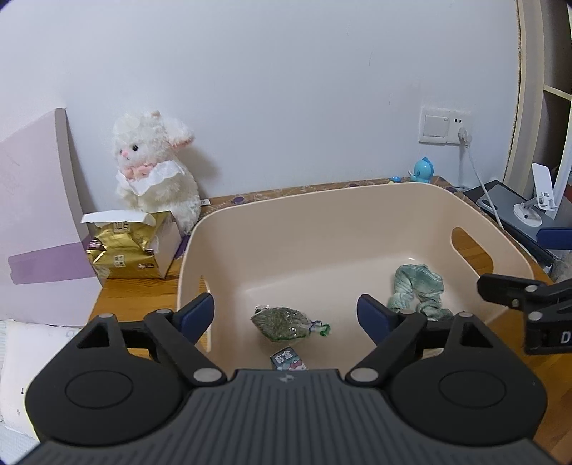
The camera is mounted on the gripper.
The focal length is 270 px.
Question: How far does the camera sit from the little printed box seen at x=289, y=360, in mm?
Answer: 221 millimetres

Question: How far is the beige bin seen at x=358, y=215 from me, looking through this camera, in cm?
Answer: 30.3 centimetres

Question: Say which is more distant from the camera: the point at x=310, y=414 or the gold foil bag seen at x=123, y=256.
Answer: the gold foil bag seen at x=123, y=256

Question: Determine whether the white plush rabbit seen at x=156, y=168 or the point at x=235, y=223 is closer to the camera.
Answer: the point at x=235, y=223

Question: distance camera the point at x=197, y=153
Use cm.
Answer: 49.0 centimetres

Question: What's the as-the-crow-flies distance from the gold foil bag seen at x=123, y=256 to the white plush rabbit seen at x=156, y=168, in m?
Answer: 0.144 metres

